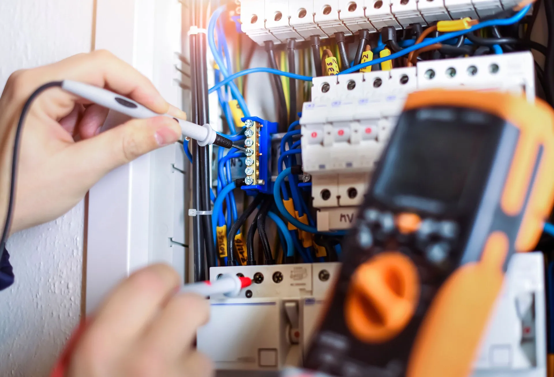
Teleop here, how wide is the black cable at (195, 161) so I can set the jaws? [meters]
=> 0.005 meters
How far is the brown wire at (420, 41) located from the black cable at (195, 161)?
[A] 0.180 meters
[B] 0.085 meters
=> A
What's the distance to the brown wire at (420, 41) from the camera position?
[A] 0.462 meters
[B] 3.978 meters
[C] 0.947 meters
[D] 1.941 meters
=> A
